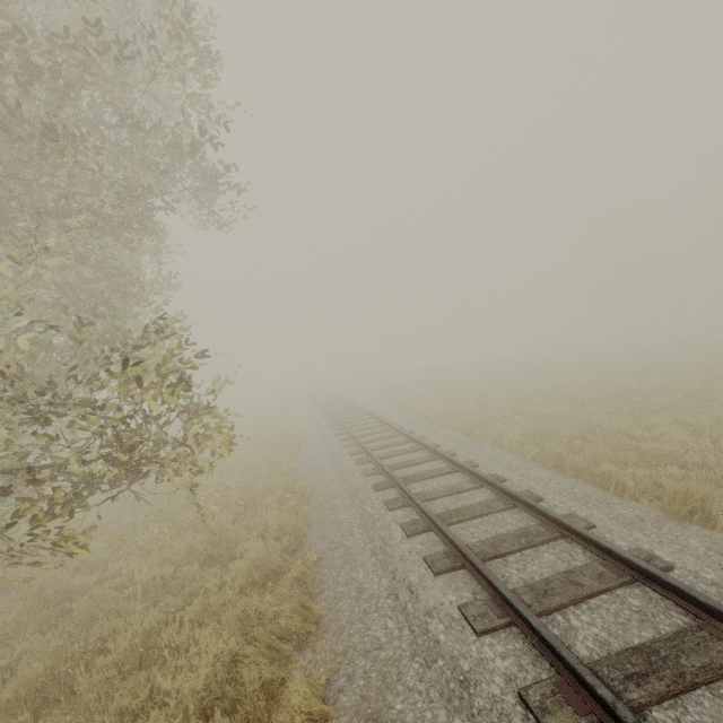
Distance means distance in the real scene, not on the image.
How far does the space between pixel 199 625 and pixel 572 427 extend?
1104cm

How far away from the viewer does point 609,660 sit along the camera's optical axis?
312 centimetres

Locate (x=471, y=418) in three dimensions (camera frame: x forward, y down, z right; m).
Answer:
(14.11, 2.23, 4.30)

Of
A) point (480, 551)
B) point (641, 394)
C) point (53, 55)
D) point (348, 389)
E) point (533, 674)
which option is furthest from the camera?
point (348, 389)

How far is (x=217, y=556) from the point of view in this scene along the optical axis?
7004 millimetres

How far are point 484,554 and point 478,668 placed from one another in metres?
1.73

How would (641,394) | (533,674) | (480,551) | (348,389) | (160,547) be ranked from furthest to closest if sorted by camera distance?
(348,389) → (641,394) → (160,547) → (480,551) → (533,674)

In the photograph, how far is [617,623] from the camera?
3549mm

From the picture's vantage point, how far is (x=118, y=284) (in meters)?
8.95

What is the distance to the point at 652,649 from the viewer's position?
316 centimetres

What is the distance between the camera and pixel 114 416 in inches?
154

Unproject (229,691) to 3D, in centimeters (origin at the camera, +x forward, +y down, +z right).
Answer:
(407, 372, -148)

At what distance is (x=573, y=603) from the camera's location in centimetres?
386

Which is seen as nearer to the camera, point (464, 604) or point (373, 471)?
point (464, 604)

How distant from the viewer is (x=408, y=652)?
149 inches

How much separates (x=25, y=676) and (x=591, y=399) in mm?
15965

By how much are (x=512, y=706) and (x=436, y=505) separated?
384 cm

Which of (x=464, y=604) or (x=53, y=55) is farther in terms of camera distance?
(x=53, y=55)

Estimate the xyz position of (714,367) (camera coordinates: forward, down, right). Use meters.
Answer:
(16.75, 0.29, 16.36)

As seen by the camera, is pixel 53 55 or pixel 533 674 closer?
pixel 533 674
